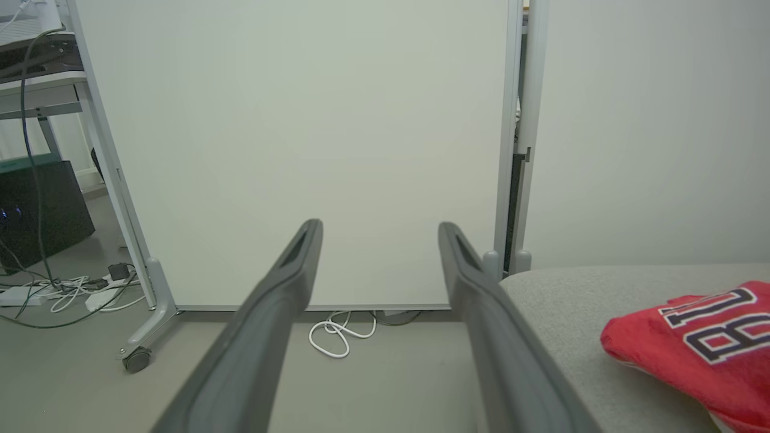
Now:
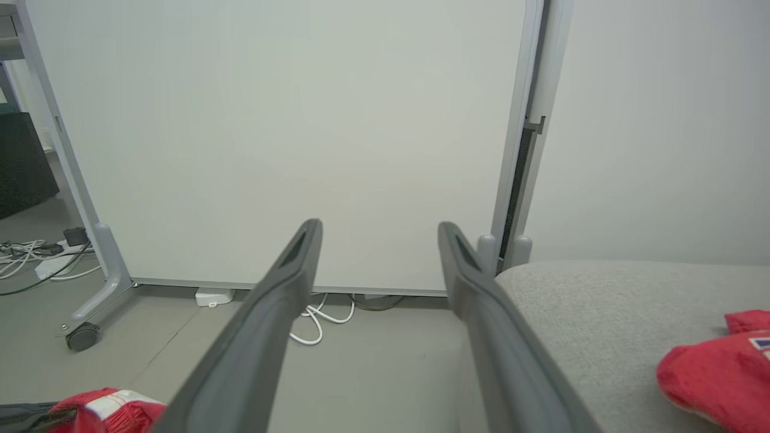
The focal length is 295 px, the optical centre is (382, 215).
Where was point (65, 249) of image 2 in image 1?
[109, 283]
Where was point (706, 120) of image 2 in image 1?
[673, 140]
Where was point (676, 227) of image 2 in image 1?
[661, 234]
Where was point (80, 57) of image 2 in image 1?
[140, 120]
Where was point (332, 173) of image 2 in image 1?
[353, 204]
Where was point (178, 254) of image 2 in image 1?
[219, 281]
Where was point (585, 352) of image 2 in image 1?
[560, 334]
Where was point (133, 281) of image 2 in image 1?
[177, 308]
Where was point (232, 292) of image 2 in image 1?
hidden
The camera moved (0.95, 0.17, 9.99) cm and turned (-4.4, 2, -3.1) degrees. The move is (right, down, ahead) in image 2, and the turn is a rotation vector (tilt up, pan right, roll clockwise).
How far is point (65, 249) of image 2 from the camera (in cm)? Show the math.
Same point in image 1: (109, 283)
Lens distortion: too large to triangulate
Depth by eye ≈ 101.7 cm
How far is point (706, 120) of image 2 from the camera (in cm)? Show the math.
Same point in image 1: (673, 140)
Lens distortion: too large to triangulate
Depth by eye ≈ 52.1 cm
